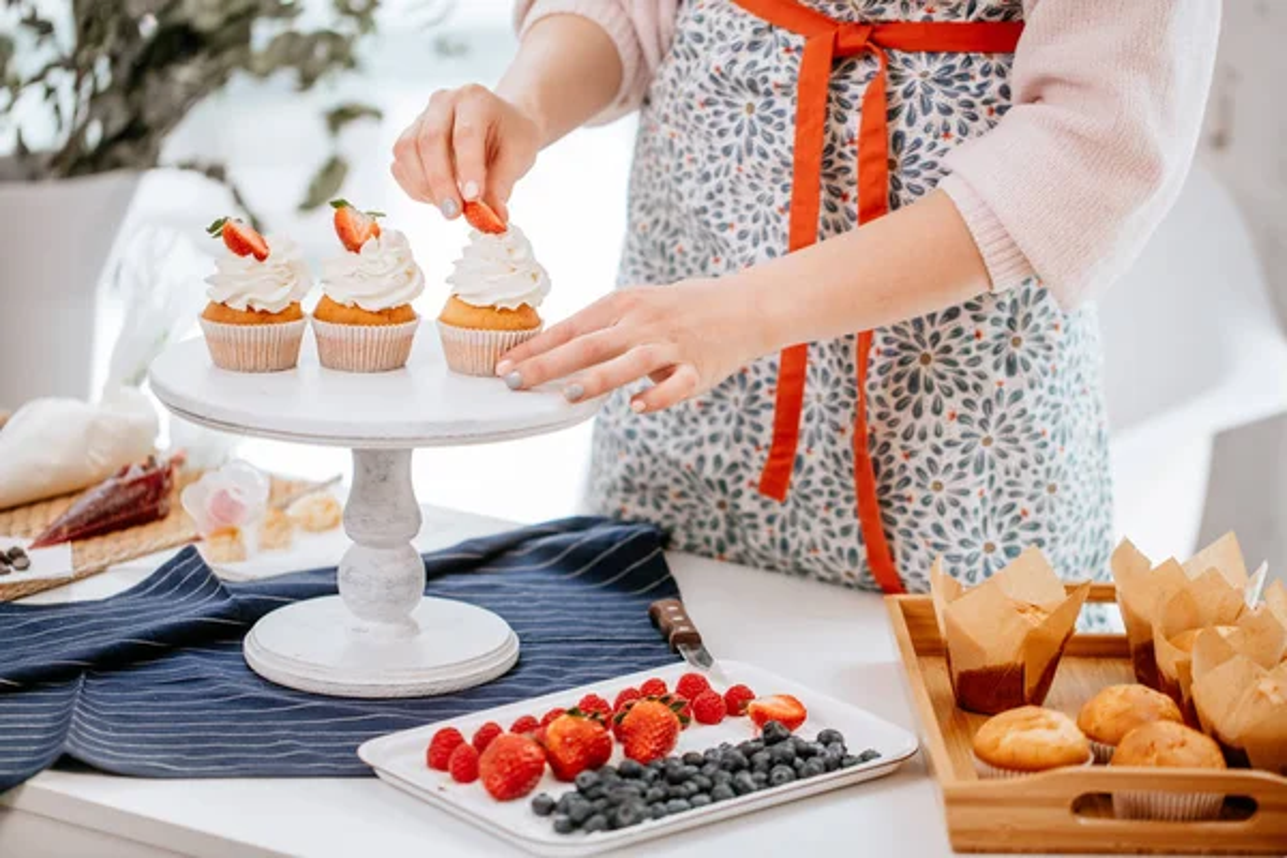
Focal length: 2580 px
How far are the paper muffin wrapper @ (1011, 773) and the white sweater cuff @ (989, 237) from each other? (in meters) 0.37
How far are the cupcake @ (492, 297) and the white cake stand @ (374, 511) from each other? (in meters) 0.16
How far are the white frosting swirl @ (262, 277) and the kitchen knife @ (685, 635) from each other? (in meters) 0.36
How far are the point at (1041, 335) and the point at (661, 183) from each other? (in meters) 0.30
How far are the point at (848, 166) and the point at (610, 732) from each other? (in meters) 0.48
